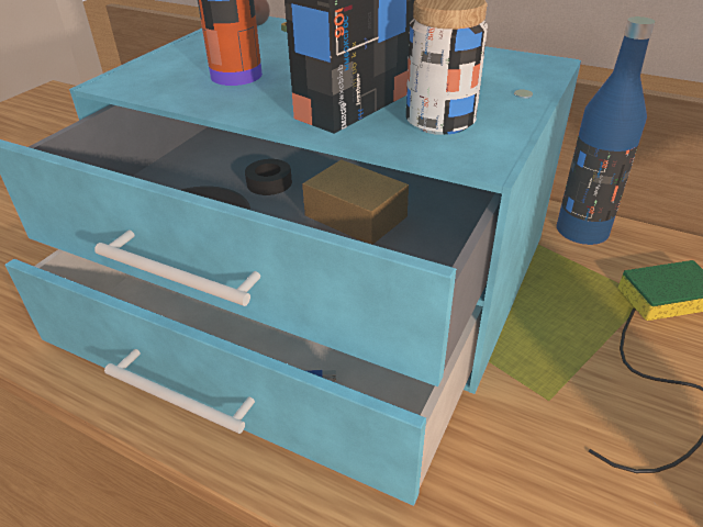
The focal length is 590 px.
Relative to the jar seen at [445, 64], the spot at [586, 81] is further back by 52.4 centimetres.
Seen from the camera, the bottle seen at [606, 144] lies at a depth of 75.3 centimetres.
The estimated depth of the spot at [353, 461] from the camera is 53.7 centimetres.
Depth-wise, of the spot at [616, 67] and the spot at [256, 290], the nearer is the spot at [256, 290].
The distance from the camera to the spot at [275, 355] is 67.9 centimetres.
